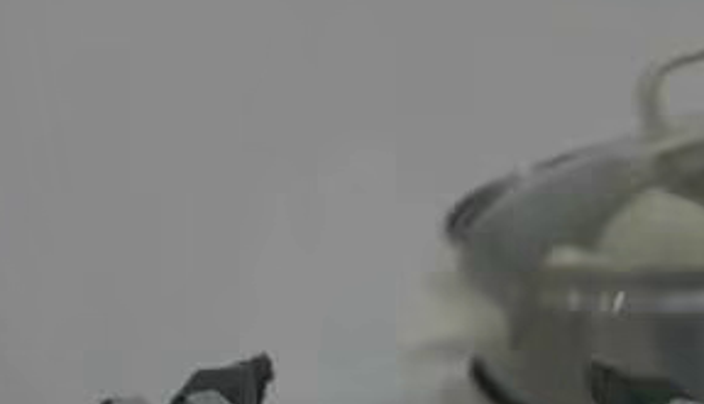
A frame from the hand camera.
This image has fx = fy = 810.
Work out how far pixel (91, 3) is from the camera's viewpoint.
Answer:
64.5 cm
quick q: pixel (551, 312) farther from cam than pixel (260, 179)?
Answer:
no
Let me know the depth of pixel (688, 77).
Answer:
68.9 cm
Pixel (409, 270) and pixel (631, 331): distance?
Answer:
41.7 cm
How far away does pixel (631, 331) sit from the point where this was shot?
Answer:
28.4 cm
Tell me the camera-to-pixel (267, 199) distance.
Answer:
67.9 cm
